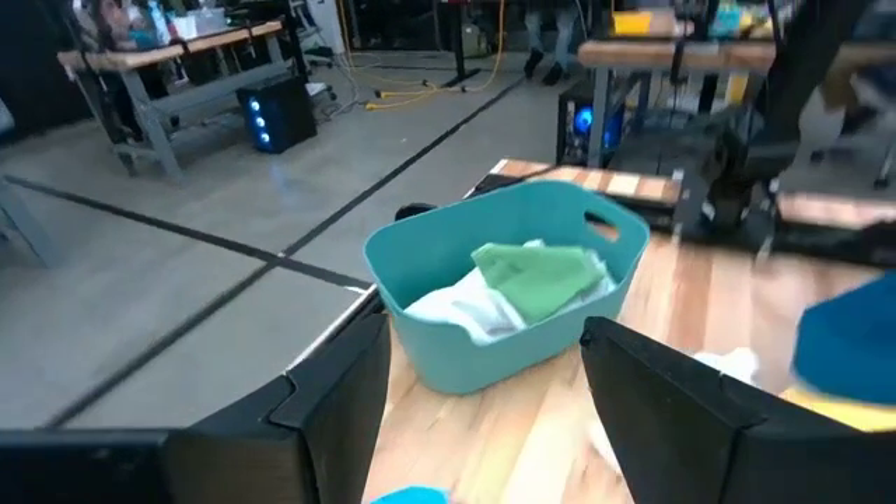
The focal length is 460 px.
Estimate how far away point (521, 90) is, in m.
4.209
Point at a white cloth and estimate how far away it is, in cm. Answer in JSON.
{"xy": [468, 305], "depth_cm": 45.6}
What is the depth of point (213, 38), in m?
2.852
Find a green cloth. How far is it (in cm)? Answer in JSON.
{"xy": [539, 275], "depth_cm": 48.7}
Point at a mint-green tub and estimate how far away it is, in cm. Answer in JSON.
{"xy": [417, 251], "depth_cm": 54.1}
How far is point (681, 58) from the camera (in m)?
1.558
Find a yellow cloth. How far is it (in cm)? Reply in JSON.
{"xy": [870, 417], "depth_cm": 34.6}
